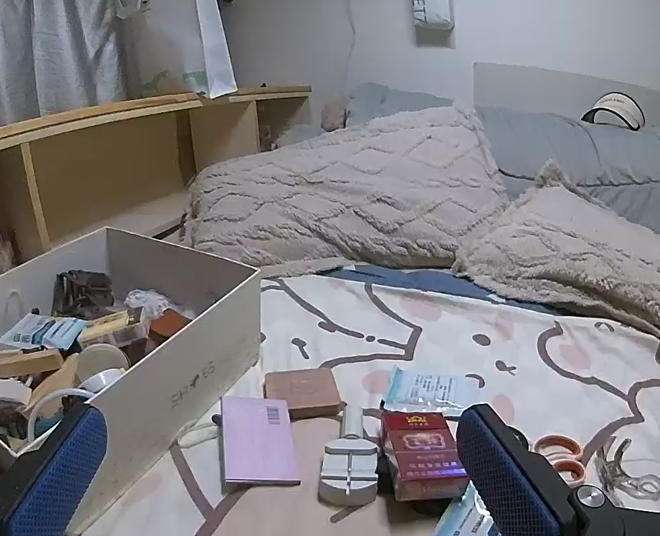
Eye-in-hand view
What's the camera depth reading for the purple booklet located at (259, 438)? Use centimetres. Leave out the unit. 34.2
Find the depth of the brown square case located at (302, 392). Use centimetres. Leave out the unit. 41.5
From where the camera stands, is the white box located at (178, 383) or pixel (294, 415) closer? white box located at (178, 383)
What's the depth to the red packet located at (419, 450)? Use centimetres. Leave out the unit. 29.6
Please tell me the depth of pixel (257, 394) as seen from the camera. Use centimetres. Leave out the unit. 42.5
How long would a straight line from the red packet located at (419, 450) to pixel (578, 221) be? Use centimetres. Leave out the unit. 56.4
